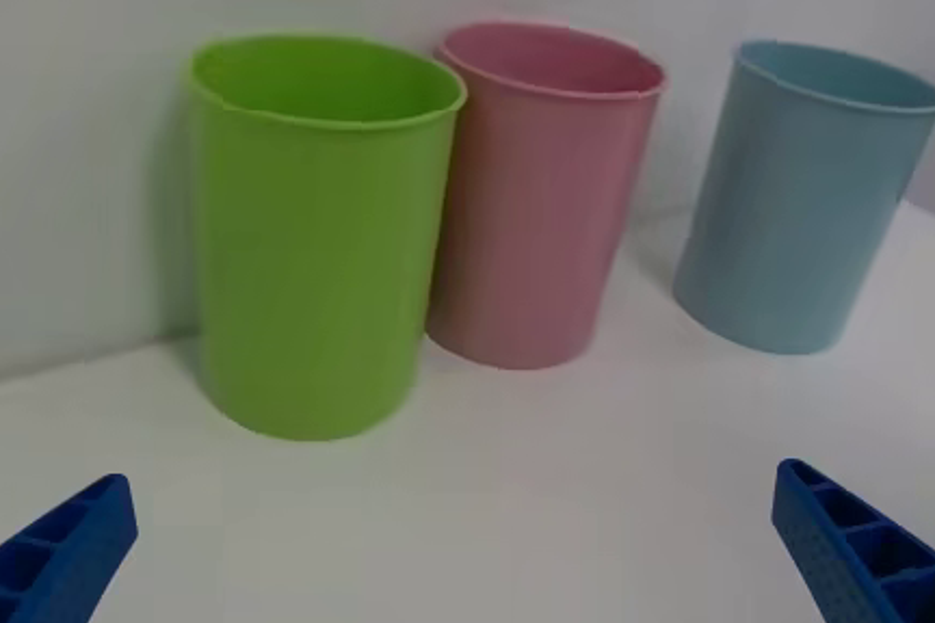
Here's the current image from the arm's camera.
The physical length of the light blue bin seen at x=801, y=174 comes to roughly 26.5 cm.
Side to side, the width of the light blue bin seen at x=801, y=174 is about 14.4 cm.
